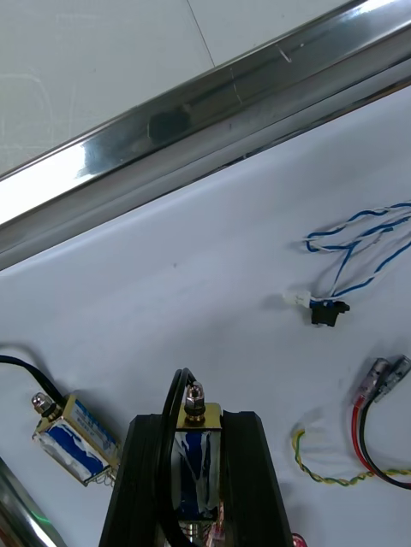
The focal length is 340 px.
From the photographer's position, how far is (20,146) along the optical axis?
114 mm

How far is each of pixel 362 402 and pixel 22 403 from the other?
138 millimetres

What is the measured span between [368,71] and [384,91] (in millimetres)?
19

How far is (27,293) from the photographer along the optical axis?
122 mm

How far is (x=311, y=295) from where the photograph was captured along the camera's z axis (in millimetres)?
129

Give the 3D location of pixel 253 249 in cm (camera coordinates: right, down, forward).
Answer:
(2.1, -0.6, 12.4)

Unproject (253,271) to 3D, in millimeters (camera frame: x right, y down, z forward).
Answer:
(21, 2, 126)

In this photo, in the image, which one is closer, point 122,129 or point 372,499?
point 122,129

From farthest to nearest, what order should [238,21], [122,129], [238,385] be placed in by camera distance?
[238,385], [238,21], [122,129]

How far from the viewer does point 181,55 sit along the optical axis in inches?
4.38

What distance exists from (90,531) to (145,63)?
191mm

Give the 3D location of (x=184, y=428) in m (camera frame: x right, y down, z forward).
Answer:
(-0.004, 0.045, 0.092)

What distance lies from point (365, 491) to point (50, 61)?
0.705 ft

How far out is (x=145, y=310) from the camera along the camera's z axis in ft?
0.414

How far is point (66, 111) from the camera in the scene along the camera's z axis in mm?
112

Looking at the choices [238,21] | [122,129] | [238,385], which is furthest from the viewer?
[238,385]

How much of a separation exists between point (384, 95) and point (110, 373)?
0.467 feet

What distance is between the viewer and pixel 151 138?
0.282ft

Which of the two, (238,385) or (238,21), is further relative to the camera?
(238,385)

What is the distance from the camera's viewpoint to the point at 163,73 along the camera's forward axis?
0.367 ft

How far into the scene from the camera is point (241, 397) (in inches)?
5.38

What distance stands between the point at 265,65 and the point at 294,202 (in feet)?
0.163

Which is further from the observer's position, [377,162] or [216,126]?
[377,162]
